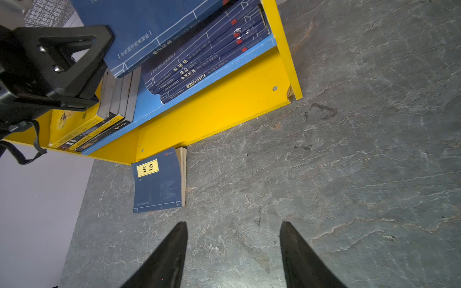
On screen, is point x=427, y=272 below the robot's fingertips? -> Yes.
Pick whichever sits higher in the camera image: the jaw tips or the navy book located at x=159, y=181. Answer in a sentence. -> In the camera image, the navy book located at x=159, y=181 appears higher than the jaw tips.
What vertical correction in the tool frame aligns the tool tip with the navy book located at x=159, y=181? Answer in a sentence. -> The TCP, moving up or down in gripper coordinates to center on the navy book located at x=159, y=181, needs to go 18.5 cm down.
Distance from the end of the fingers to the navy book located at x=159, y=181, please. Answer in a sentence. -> The gap from the gripper tips to the navy book located at x=159, y=181 is around 37.1 cm.
